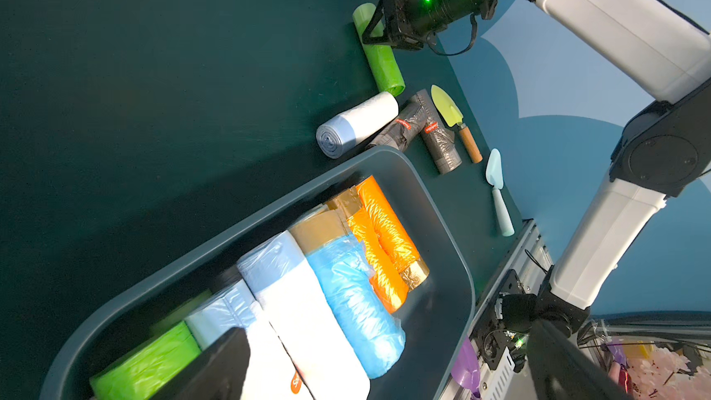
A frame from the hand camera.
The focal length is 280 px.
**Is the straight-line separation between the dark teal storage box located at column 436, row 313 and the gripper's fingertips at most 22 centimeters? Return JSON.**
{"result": false}

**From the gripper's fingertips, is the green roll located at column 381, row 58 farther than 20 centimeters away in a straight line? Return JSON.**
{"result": true}

